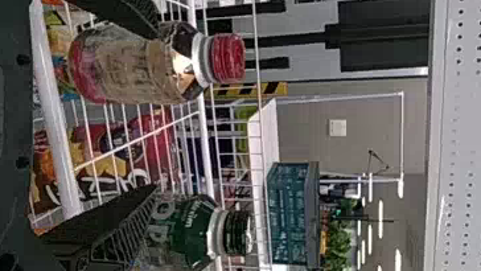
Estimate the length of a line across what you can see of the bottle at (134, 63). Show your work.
Real size ≈ 13.2 cm
Opposite edges: (69, 63), (243, 63)
Size in the image = 243 − 69 = 174 px
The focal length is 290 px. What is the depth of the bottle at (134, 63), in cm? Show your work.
Depth = focal length × real size ÷ size in the image = 290 × 13.2 ÷ 174 = 22.0 cm
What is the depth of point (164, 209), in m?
0.293
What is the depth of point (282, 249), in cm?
135.4
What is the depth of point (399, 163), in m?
1.976
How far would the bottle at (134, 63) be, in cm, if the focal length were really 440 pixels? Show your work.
Depth = focal length × real size ÷ size in the image = 440 × 13.2 ÷ 174 = 33.4 cm
